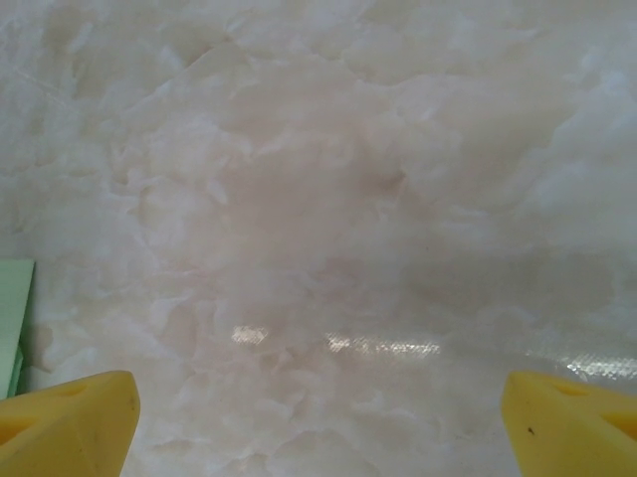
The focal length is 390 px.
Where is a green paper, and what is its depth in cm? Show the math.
Location: (16, 272)
Endpoints: (16, 260), (16, 382)
Size in the image = 382 − 260 = 122 px
Actual size ≈ 7.2 cm
Distance = focal length × actual size / size in the image = 390 × 7.2 / 122 = 23.0 cm
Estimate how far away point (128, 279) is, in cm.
20.4
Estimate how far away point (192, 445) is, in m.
0.171
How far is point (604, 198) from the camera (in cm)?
13.7
